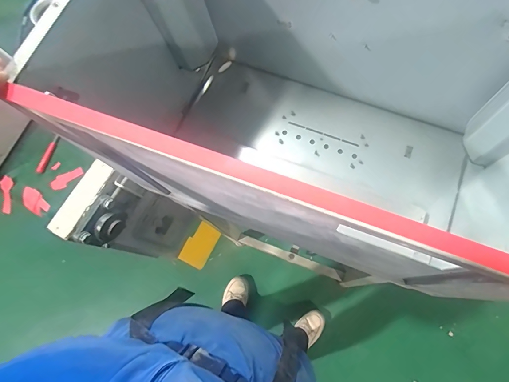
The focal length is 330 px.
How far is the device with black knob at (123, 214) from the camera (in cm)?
75.9
